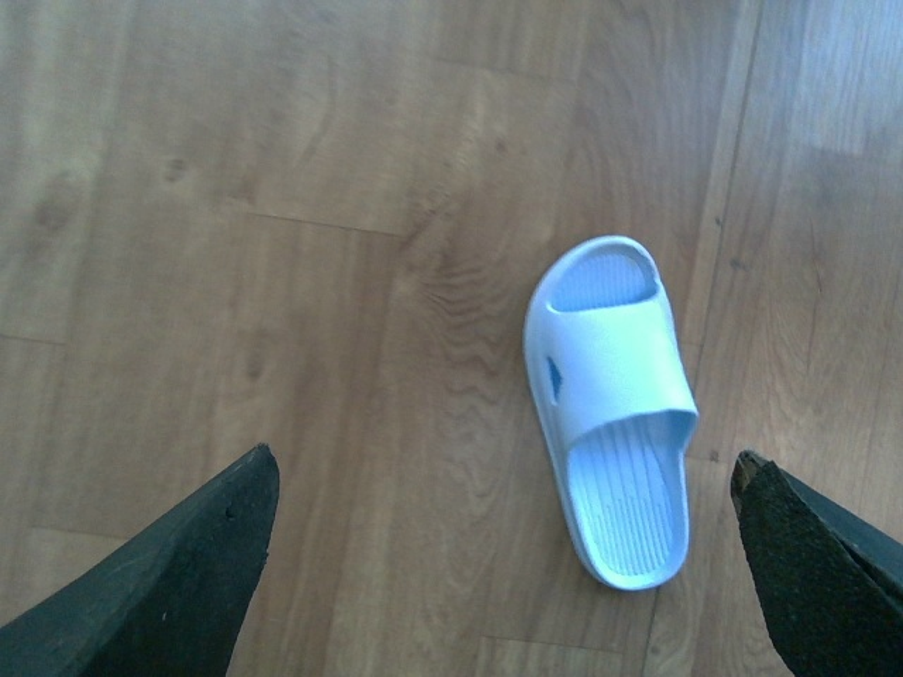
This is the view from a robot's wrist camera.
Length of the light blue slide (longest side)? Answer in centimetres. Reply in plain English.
24 centimeters, roughly.
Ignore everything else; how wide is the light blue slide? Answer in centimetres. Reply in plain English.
About 10 centimeters across.
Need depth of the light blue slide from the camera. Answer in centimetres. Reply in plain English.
I'd say 34 centimeters.
